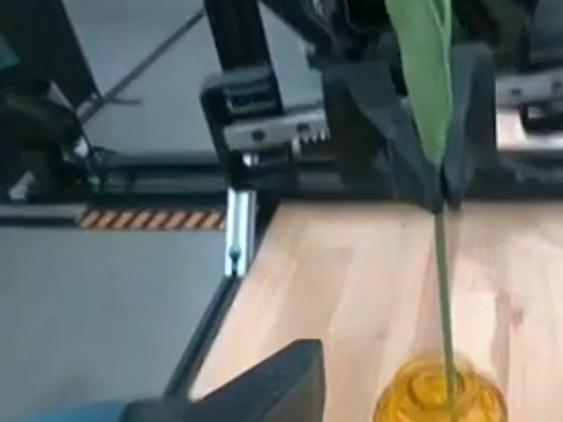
Question: Verify: the spot at pixel 188,108 has smaller depth from the camera than the spot at pixel 244,130.
A: Yes
B: No
Answer: B

Question: 200 cm — is the spot at pixel 177,35 closer than that to the camera?
A: No
B: Yes
Answer: A

Question: Could you estimate how far the spot at pixel 269,138 is from the camera?
A: 32.0 cm
B: 69.4 cm
Answer: A

